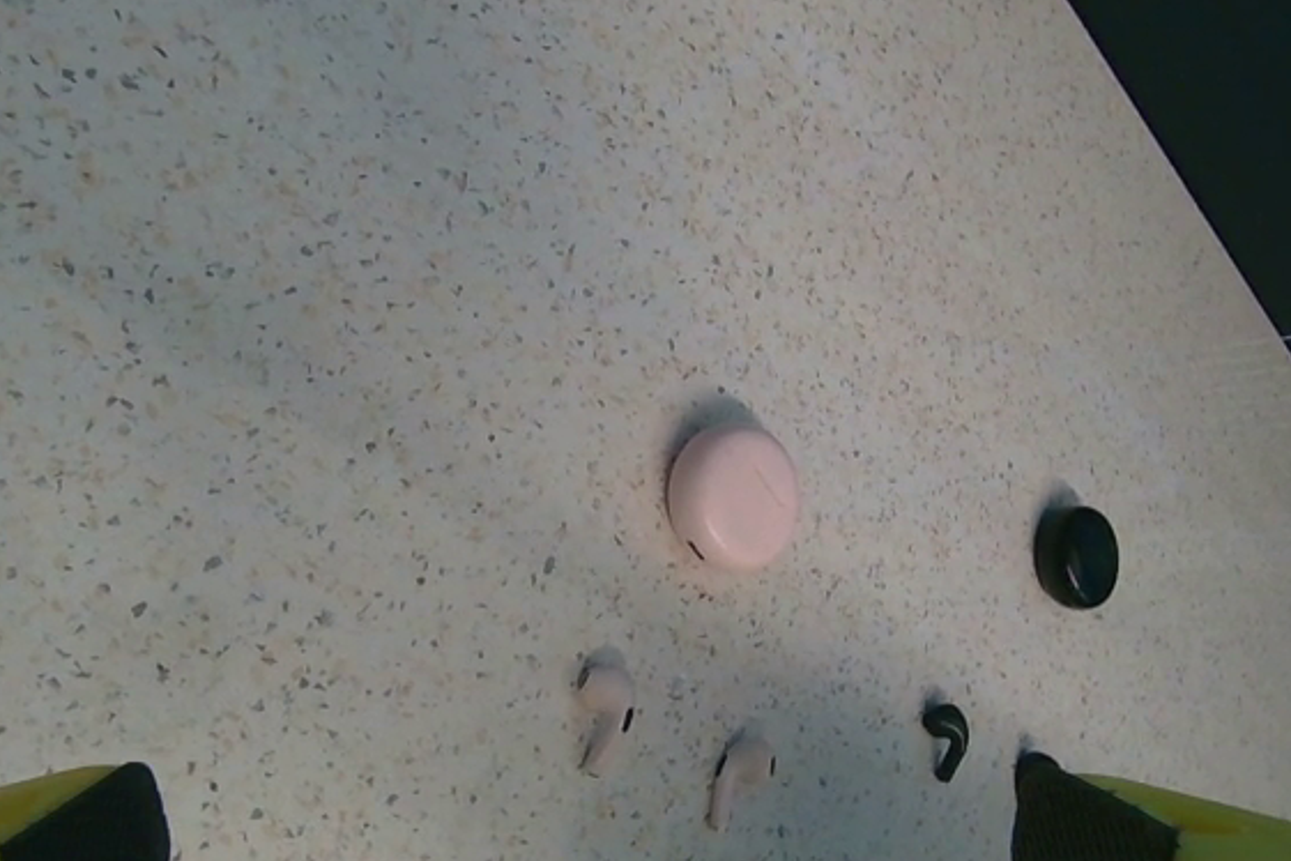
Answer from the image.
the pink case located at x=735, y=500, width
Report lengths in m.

Probably around 0.049 m.

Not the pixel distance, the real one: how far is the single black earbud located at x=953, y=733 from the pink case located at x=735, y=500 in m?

I'd say 0.160 m.

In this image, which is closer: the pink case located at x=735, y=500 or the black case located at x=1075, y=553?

The pink case is closer to the camera.

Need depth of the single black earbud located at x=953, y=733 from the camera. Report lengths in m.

0.361 m or so.

